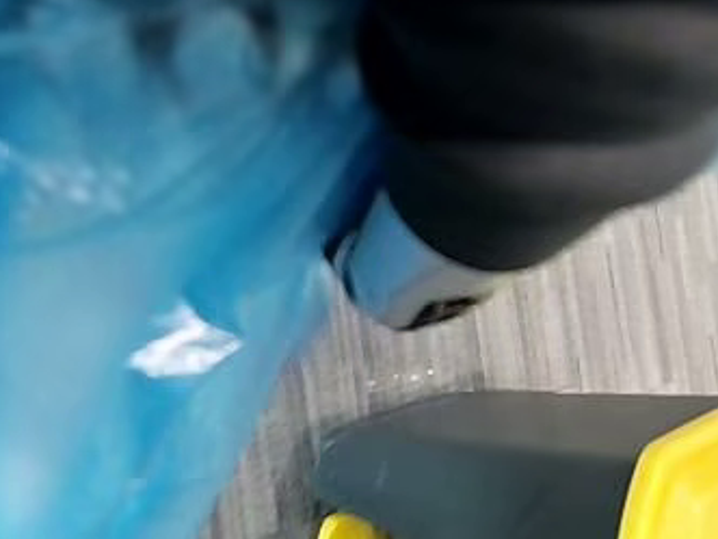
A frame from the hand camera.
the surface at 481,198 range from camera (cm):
6.5
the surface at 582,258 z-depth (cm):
107.6
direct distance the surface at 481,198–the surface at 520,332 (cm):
93.2
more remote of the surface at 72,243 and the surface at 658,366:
surface at 658,366
